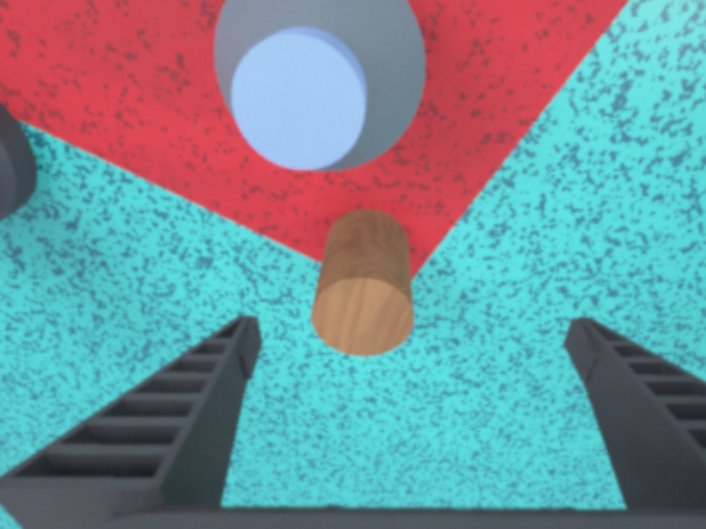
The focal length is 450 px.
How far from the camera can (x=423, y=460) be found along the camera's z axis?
15.42 inches

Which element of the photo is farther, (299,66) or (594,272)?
(594,272)

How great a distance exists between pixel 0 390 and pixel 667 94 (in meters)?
0.498

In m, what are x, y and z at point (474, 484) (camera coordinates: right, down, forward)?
(0.111, 0.201, 0.408)

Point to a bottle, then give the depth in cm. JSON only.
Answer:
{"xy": [309, 75], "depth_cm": 9.6}

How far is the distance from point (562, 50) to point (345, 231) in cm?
13.8

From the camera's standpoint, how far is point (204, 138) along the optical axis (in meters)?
0.240

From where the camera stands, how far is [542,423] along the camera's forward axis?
0.355m

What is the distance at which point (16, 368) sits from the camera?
35.4 cm

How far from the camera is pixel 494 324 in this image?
30.1cm

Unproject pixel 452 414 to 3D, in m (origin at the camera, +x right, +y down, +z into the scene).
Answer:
(0.080, 0.120, 0.356)

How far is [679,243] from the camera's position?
25.7 cm

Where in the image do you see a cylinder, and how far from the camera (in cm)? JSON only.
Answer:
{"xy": [364, 285], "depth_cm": 20.3}

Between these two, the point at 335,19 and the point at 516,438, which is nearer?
the point at 335,19

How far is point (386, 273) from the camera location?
0.680ft

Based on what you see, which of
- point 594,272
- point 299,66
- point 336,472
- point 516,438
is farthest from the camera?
point 336,472

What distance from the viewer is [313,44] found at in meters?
0.093

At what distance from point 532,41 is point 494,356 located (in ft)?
0.679

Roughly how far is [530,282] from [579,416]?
0.145 metres
